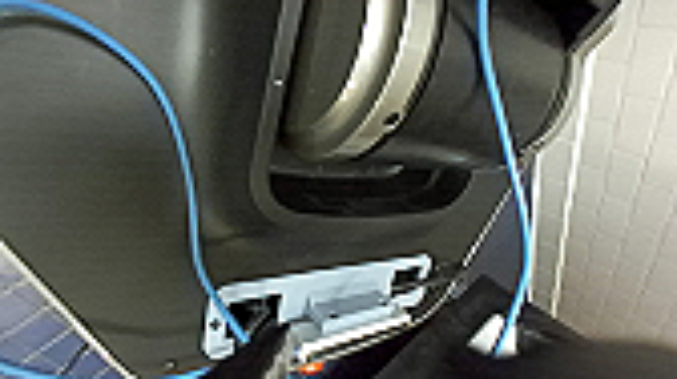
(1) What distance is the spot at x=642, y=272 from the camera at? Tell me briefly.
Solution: Seen from the camera, the spot at x=642, y=272 lies at a depth of 43.4 inches.
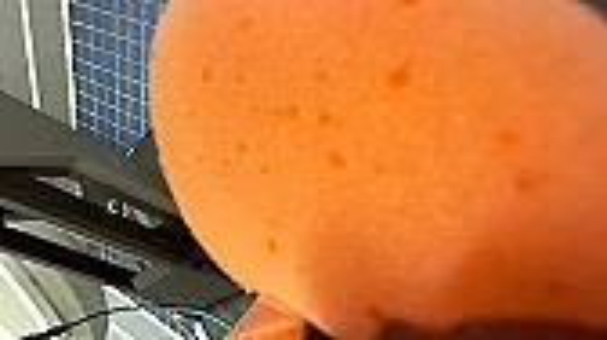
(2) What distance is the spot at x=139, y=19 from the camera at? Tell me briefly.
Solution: Seen from the camera, the spot at x=139, y=19 lies at a depth of 30.9 inches.
